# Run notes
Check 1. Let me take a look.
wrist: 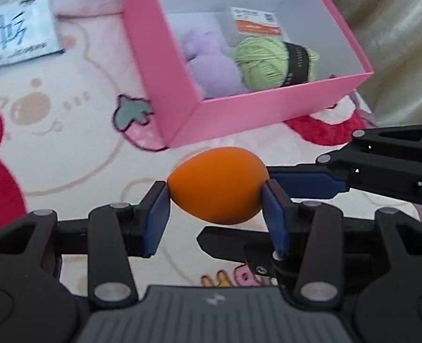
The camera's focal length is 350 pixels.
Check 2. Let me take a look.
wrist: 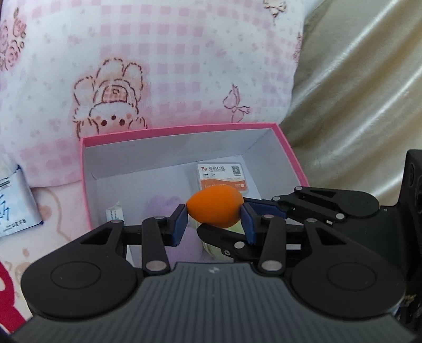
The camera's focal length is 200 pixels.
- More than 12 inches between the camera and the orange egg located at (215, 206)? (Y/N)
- N.
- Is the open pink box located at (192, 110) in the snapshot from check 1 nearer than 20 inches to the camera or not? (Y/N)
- Y.
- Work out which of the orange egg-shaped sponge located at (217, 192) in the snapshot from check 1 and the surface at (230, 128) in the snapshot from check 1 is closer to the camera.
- The orange egg-shaped sponge located at (217, 192) in the snapshot from check 1.
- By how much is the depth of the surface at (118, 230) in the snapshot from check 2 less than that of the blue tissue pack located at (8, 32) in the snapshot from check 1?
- 9.5 inches.
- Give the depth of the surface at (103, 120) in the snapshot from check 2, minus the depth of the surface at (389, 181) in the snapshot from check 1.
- 2.4 inches.
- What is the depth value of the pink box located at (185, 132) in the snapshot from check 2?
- Roughly 9.2 inches.
